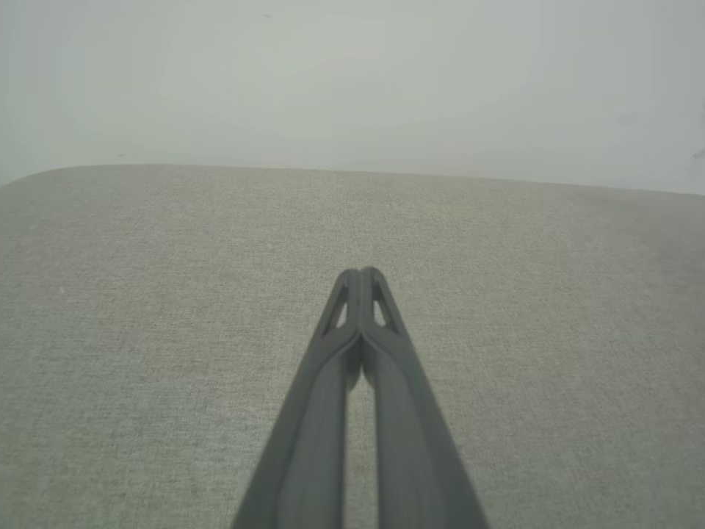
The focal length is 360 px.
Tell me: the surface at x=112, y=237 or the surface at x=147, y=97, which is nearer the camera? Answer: surface at x=112, y=237
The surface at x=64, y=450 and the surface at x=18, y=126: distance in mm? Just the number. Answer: 703
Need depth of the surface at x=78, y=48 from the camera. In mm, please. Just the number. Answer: 545
